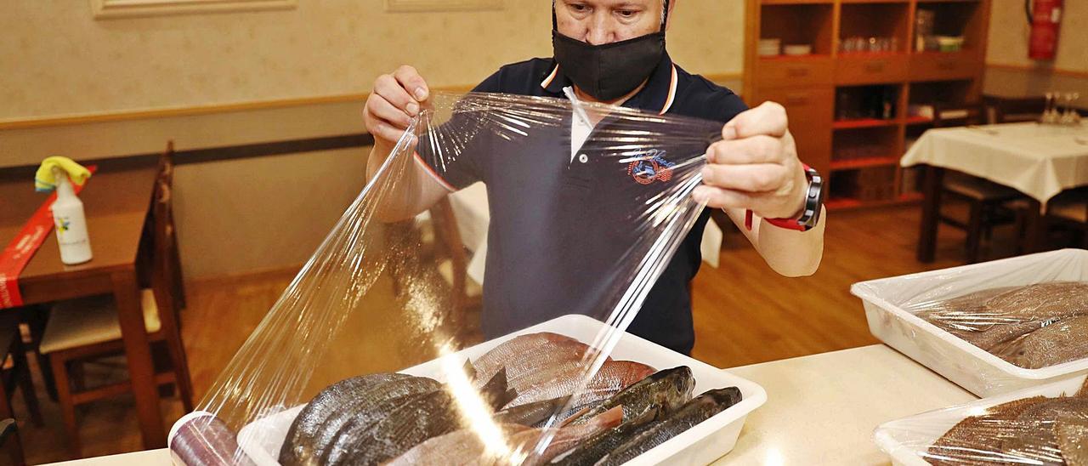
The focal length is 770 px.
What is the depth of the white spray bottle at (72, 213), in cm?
230.7
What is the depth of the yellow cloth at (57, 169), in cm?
241.6
